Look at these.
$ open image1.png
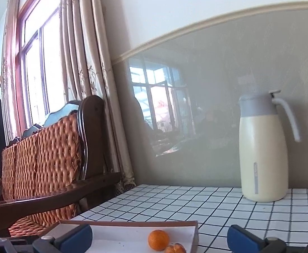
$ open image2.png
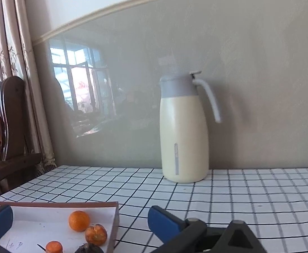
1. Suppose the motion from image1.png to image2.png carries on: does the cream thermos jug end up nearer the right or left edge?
left
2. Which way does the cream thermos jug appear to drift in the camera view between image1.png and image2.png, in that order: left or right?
left
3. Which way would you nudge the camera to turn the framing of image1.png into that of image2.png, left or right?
right
